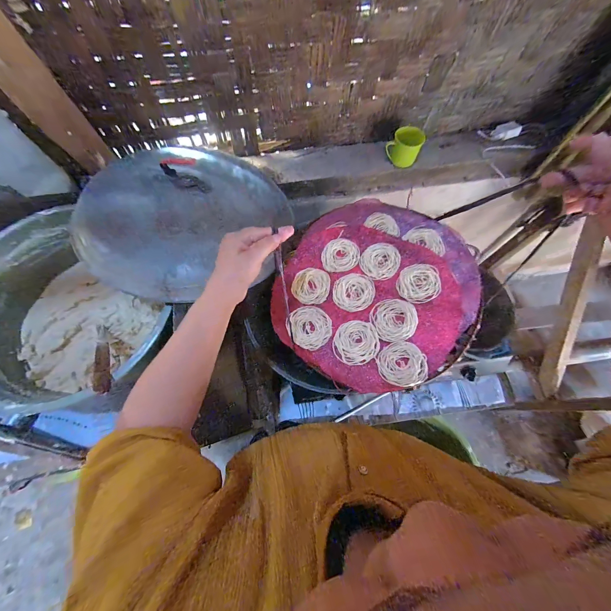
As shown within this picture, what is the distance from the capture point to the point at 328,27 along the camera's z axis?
528mm

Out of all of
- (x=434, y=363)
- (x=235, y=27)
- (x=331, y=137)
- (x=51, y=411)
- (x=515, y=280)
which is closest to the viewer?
(x=434, y=363)

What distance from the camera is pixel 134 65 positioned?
1.753ft

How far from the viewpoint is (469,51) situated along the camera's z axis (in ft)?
1.992

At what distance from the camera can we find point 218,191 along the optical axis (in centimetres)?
54.7

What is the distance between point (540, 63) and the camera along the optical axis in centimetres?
65.7

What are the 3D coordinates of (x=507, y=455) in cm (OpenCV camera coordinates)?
(90.2, 67.1, 120.7)

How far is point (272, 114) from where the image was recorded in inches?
26.45

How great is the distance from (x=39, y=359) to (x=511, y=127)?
1.330 m

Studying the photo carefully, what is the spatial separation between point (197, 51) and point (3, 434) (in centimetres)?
83.7

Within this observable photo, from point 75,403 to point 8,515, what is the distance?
1.153 metres

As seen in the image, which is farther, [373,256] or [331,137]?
[331,137]

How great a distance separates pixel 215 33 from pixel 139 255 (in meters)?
0.446

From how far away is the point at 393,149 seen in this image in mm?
712

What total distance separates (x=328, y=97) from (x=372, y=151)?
18.7 cm

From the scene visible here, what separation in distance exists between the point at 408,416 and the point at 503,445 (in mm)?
726

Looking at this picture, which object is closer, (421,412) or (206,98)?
(206,98)

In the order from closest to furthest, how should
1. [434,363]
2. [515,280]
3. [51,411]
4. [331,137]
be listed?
[434,363]
[51,411]
[331,137]
[515,280]

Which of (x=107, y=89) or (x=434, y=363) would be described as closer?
(x=434, y=363)

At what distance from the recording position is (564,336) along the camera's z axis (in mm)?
952

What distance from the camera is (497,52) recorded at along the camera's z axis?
619 millimetres

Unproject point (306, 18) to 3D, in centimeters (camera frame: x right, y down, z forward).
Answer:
(0.2, -54.3, 51.1)

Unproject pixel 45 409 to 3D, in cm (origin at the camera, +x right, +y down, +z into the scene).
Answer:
(-55.9, 22.4, 58.1)
